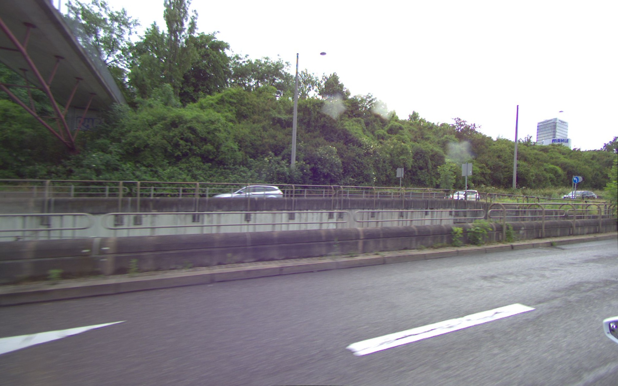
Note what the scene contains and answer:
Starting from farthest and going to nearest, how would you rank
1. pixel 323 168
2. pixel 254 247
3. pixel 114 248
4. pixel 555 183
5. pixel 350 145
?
pixel 555 183 → pixel 350 145 → pixel 323 168 → pixel 254 247 → pixel 114 248

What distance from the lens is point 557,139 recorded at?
227 ft

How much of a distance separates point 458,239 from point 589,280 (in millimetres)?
3868

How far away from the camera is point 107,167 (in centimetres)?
2057

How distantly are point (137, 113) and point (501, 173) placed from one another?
4239 centimetres

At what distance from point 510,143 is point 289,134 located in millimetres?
40662

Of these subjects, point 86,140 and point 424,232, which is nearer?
point 424,232

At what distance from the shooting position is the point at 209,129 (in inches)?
951

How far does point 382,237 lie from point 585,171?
60.7 m

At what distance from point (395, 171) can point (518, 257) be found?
79.4 ft

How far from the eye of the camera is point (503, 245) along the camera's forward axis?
9.74 meters

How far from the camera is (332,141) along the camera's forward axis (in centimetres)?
3045

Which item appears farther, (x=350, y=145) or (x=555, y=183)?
(x=555, y=183)

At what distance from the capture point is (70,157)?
20.8 metres

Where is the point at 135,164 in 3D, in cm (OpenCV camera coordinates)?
(-1219, -204, 2190)

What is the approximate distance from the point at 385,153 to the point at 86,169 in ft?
82.3

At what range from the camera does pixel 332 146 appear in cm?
2787

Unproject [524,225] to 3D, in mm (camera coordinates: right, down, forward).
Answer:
(7543, 1045, 11217)

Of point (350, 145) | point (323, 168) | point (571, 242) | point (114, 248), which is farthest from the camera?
point (350, 145)

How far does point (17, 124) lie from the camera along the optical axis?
19.1 meters

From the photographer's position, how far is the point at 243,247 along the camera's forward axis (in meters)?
6.42

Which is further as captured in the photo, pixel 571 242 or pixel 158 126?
pixel 158 126

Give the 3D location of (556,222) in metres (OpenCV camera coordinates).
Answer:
(9.49, 1.02, 12.30)
